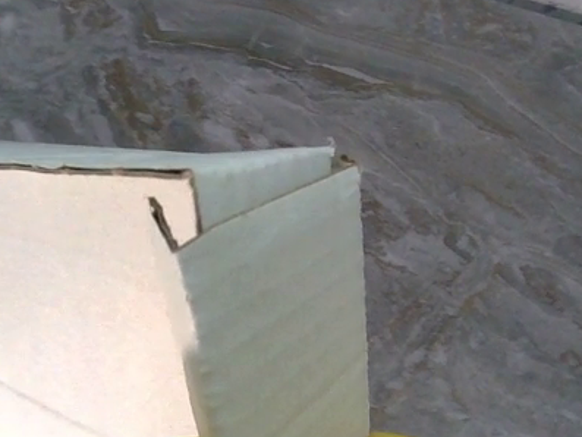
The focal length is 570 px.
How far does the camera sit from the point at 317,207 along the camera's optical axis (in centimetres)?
8.3

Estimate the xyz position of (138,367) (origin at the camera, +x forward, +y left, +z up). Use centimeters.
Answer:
(14.5, 3.9, -3.9)

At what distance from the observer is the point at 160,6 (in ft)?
1.615

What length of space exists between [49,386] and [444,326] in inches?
11.08

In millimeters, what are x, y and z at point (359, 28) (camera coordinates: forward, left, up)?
(477, -56, 155)

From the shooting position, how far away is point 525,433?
362 millimetres

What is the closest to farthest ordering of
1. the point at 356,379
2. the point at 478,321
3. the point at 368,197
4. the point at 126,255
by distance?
1. the point at 356,379
2. the point at 126,255
3. the point at 478,321
4. the point at 368,197

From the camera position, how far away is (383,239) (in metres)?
0.412

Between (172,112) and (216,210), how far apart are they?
406 mm

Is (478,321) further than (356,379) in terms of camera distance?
Yes

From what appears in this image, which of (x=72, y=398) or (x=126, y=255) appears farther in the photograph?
(x=72, y=398)

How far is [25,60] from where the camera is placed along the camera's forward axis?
18.78 inches

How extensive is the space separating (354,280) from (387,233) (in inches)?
12.83

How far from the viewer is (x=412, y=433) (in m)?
0.364

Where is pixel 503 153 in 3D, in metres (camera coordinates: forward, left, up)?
(0.434, -0.159, 0.048)

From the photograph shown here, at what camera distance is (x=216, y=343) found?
70mm

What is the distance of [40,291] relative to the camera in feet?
0.535

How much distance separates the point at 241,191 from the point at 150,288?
0.074 metres

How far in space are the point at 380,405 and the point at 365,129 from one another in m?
0.204

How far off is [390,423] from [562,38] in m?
0.332

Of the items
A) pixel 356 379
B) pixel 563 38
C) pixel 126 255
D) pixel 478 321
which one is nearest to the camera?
pixel 356 379

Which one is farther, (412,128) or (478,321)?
(412,128)

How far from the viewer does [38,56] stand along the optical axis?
0.478m
